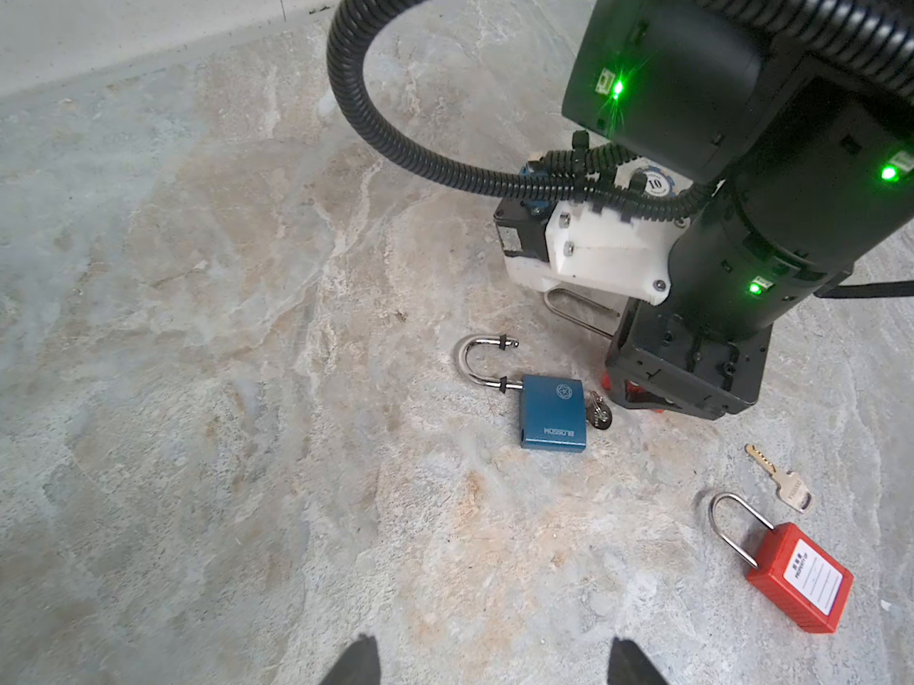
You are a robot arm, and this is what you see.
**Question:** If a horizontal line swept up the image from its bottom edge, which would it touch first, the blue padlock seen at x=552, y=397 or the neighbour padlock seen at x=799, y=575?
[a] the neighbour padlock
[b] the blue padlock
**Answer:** [a]

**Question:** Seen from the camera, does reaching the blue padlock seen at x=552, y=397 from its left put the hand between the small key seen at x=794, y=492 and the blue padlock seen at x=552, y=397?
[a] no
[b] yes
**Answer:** [a]

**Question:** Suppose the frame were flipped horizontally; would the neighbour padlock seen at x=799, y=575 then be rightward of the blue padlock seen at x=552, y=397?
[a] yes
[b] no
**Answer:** [b]

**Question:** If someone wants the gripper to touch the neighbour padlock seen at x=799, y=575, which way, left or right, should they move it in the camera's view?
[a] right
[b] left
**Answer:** [a]

